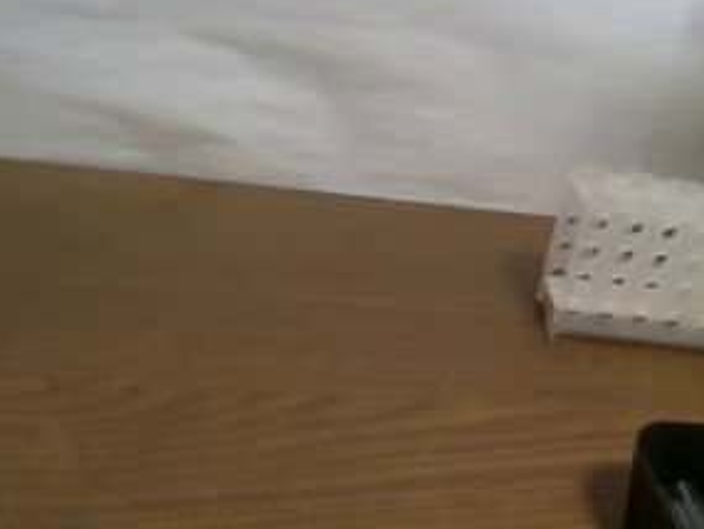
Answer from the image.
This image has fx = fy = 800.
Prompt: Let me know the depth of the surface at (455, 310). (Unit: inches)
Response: 19.8 inches

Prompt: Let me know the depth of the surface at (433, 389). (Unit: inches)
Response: 16.9 inches

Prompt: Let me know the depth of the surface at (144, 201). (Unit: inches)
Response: 23.2 inches

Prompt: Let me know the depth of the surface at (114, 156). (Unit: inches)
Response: 24.9 inches

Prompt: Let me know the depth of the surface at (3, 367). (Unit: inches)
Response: 16.1 inches

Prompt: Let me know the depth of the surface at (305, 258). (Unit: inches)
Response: 21.3 inches

